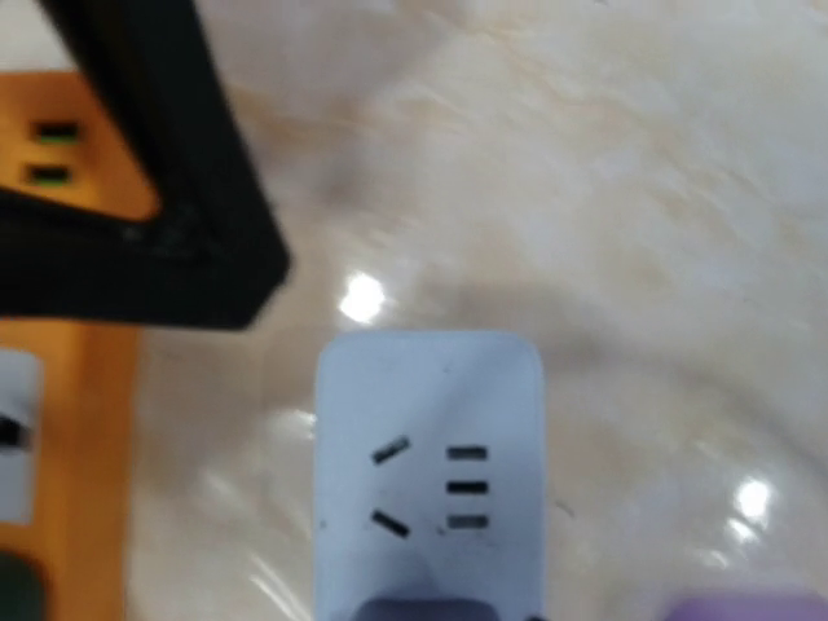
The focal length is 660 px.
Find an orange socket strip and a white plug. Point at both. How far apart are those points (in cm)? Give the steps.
Orange socket strip: pixel (65, 154), depth ≈ 12.6 cm
White plug: pixel (432, 439), depth ≈ 12.1 cm
Gap across the image ≈ 9.4 cm
Depth gap = 12.6 − 12.1 = 0.5 cm
Distance = √(gap across the image² + depth gap²) = √(9.4² + 0.5²) = 9.4 cm
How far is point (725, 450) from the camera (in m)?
0.148
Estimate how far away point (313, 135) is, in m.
0.160
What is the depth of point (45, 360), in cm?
12.0
